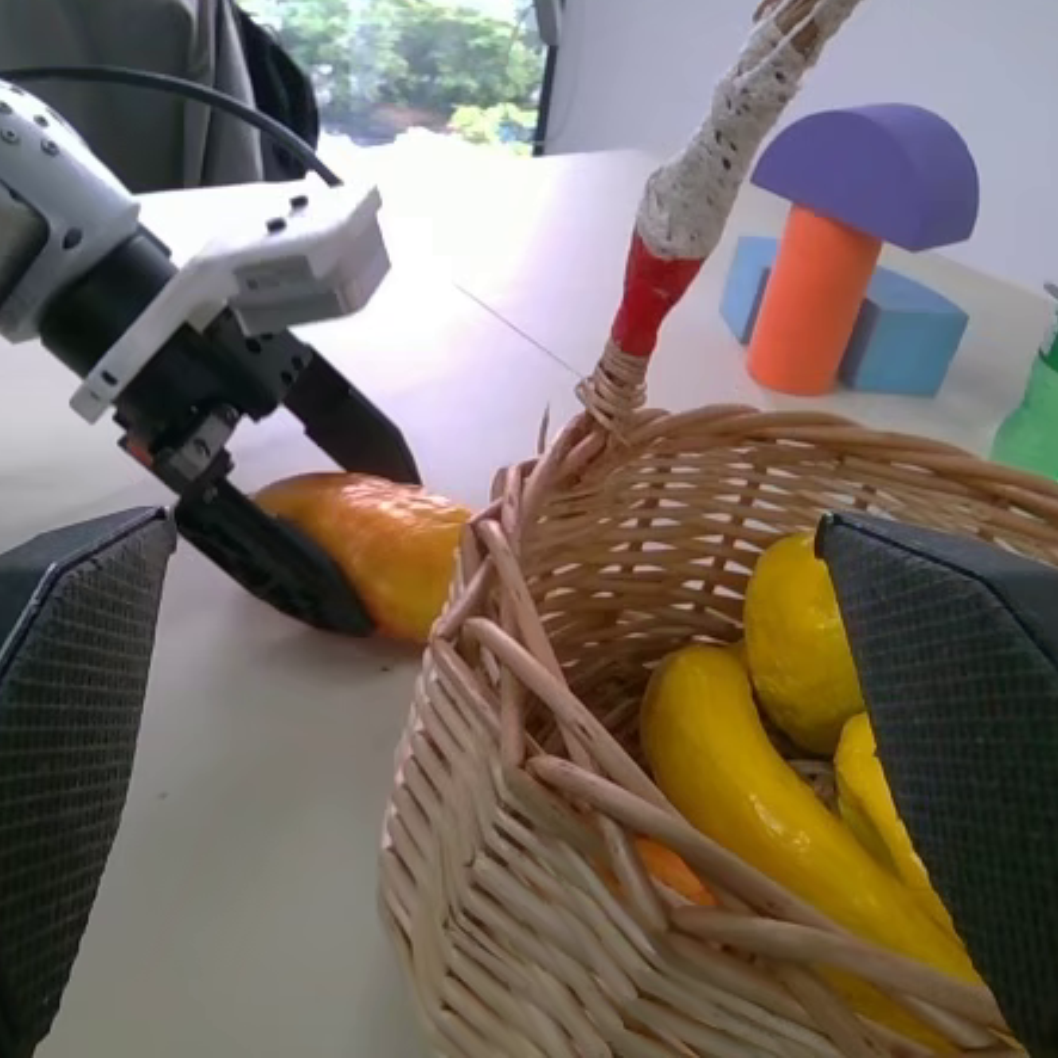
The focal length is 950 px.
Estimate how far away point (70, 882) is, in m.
0.072
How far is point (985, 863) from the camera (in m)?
0.073
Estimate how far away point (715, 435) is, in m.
0.264
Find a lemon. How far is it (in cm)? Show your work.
Location: (796, 638)
Edge pixels: (769, 547), (826, 754)
Apparent size = sqrt((826 - 769)^2 + (754 - 547)^2) = 215 px
Actual size ≈ 5.8 cm
Depth = focal length * actual size / apparent size = 950 * 5.8 / 215 = 25.6 cm
